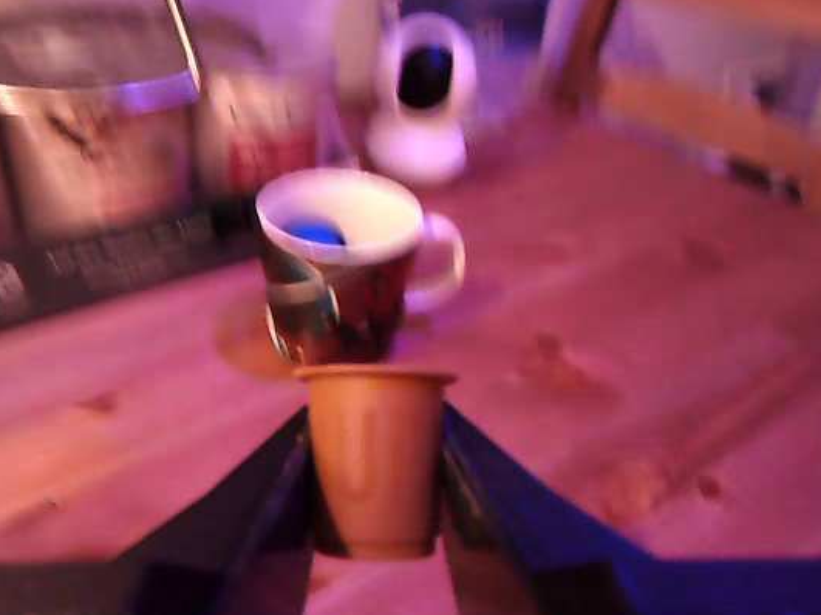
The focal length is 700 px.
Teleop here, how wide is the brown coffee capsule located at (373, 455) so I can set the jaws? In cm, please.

Around 1.9 centimeters, I'd say.

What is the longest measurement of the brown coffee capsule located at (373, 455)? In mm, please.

I make the brown coffee capsule located at (373, 455) about 28 millimeters.

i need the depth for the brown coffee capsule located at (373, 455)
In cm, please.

10.5 centimeters, roughly.

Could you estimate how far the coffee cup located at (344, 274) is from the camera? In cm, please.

Estimated at 31.3 centimeters.

